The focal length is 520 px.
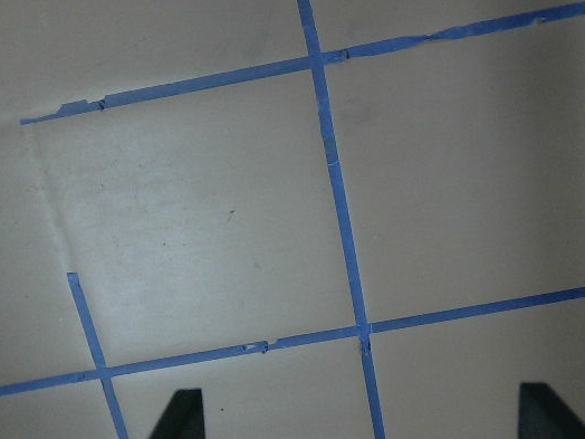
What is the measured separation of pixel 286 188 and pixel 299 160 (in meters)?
0.027

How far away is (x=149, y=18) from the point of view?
1.356 ft

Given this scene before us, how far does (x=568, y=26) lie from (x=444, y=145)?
134 millimetres

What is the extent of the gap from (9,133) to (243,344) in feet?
0.888

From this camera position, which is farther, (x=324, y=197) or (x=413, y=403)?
(x=413, y=403)

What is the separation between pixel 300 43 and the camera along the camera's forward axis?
41.1 cm

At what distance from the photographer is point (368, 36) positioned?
16.02 inches

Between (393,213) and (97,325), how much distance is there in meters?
0.287

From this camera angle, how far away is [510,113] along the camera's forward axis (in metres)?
0.416

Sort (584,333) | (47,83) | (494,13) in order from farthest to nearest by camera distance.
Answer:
(584,333)
(47,83)
(494,13)

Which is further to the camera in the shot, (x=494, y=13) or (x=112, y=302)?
(x=112, y=302)

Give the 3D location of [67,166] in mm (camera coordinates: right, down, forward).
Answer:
(-190, -45, 448)

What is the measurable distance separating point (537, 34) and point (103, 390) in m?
0.497

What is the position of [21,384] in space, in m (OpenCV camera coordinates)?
(-0.255, 0.156, 0.505)

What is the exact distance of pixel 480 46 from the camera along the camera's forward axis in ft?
1.324

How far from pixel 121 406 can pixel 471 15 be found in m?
0.469

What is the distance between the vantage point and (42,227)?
18.21 inches

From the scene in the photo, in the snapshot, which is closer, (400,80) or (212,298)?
(400,80)

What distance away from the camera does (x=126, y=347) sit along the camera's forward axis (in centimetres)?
49.0

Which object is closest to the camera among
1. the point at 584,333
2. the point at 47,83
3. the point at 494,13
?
the point at 494,13

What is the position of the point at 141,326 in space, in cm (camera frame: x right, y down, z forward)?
(-13.8, 9.8, 48.3)

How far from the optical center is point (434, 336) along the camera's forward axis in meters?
0.471

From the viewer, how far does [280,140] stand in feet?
1.420
